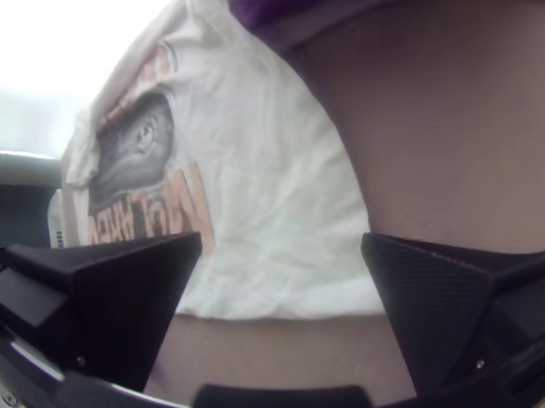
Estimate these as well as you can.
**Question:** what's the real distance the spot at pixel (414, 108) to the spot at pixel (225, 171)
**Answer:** roughly 0.179 m

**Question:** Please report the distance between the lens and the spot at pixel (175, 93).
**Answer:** roughly 0.298 m

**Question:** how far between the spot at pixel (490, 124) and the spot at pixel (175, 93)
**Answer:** roughly 0.338 m

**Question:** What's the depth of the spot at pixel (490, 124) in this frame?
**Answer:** roughly 0.126 m

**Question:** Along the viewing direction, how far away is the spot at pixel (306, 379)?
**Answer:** roughly 0.214 m

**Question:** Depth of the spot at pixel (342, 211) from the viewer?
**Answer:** roughly 0.178 m

